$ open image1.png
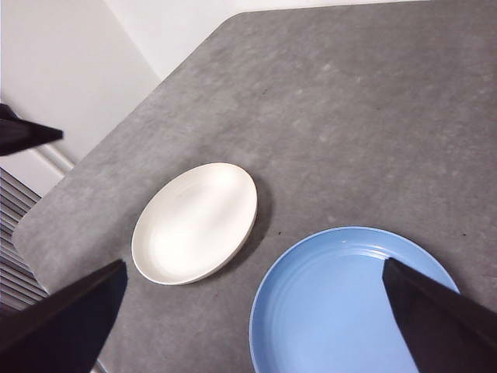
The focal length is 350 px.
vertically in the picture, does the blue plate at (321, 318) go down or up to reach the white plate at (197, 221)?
up
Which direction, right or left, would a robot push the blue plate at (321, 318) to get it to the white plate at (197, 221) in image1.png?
left
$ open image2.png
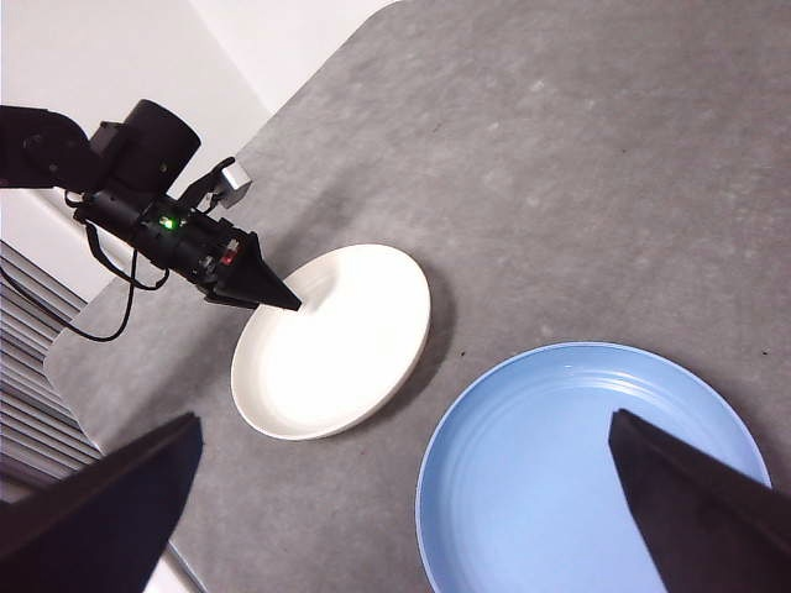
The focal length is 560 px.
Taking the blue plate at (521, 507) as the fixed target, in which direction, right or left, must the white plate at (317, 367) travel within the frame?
right
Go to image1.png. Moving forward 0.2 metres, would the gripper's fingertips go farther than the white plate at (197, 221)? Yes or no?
No
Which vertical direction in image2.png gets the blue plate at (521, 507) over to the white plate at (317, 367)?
up
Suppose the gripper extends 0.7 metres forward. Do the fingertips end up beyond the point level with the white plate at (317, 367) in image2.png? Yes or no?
Yes
